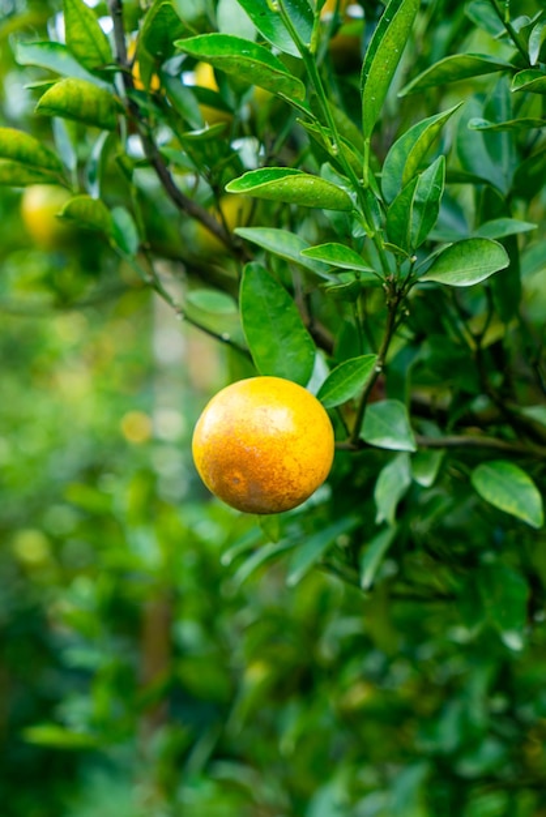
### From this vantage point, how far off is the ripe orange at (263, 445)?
24.0 in

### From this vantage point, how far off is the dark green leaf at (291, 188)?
22.7 in

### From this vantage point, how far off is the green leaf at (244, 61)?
22.5 in

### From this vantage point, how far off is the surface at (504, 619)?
31.3 in

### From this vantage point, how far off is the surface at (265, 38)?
23.3 in

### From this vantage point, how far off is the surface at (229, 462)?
24.2 in

